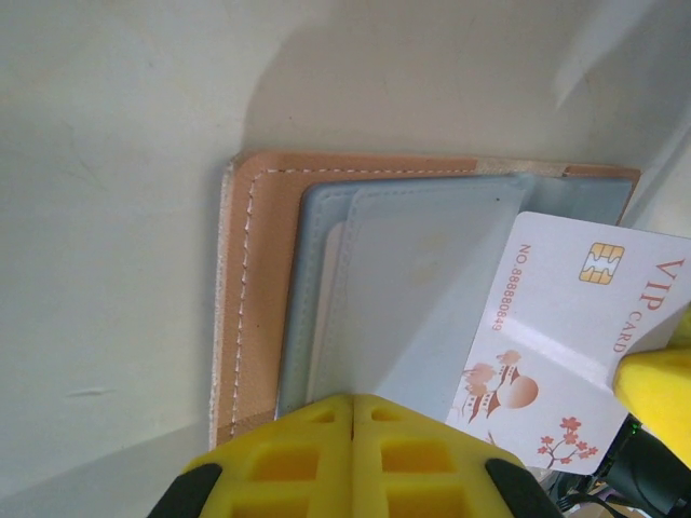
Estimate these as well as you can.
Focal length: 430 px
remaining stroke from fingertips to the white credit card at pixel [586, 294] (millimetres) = 32
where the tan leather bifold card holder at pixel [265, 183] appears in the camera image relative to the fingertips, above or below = above
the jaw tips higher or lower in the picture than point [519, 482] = higher
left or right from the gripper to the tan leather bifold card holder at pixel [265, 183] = left
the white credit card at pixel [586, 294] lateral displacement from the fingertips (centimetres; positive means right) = 6
